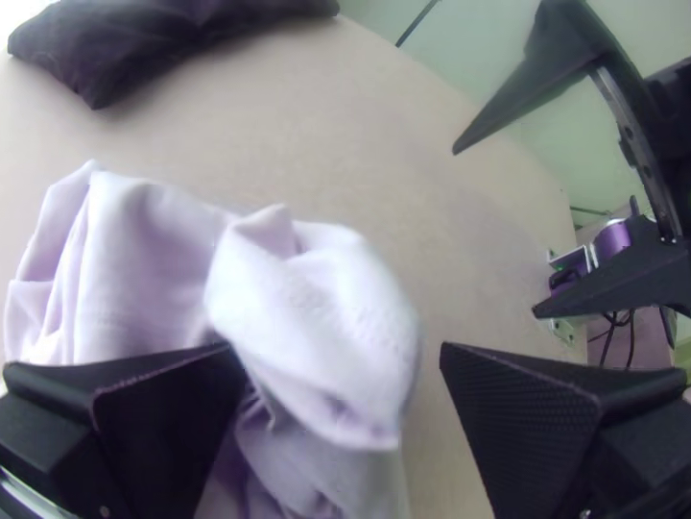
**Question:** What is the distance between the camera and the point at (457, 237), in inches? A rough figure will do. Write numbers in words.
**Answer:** eleven inches

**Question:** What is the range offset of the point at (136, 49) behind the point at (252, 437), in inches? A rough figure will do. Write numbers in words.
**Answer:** three inches

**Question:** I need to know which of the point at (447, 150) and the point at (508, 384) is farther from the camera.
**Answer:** the point at (447, 150)

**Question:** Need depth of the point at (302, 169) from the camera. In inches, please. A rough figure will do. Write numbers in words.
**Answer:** nine inches

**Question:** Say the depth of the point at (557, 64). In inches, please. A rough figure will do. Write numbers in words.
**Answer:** four inches

